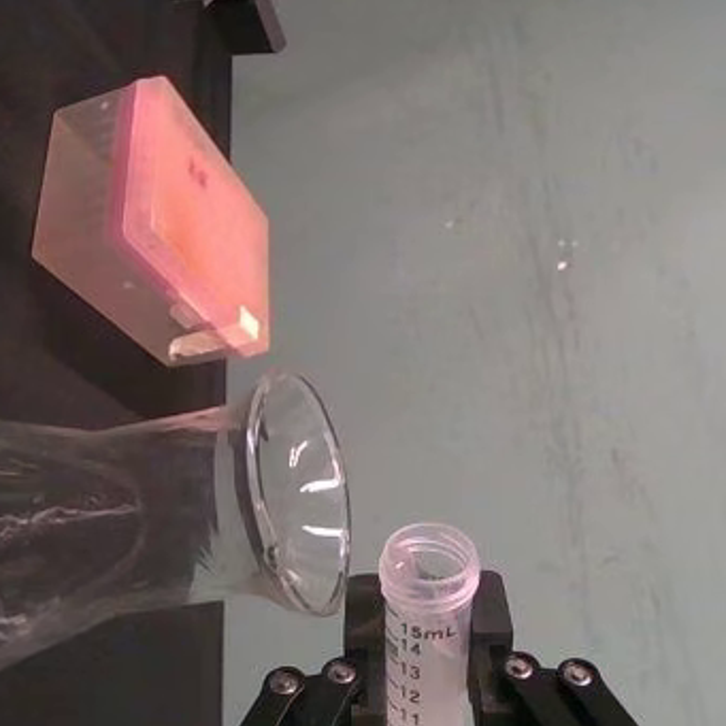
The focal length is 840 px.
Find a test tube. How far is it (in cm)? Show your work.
Location: (429, 561)
Edge pixels: (386, 646), (467, 646)
Apparent size = 467 - 386 = 81 px
True size ≈ 1.4 cm
Depth = focal length * true size / apparent size = 840 * 1.4 / 81 = 14.5 cm
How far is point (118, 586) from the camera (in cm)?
14.6
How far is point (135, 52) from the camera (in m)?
0.46
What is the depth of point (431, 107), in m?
0.99
